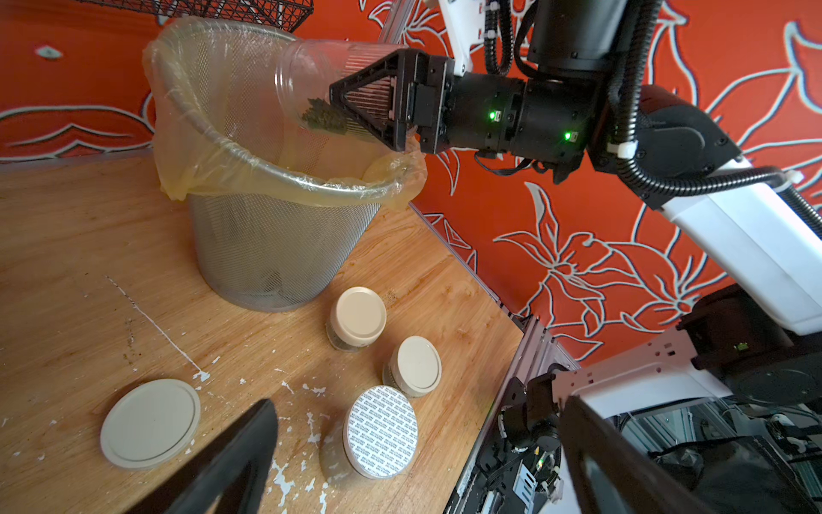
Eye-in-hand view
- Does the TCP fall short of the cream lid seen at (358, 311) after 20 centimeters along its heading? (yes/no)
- yes
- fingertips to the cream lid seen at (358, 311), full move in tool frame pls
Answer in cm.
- left by 8.6 centimeters, down by 18.6 centimeters and forward by 28.4 centimeters
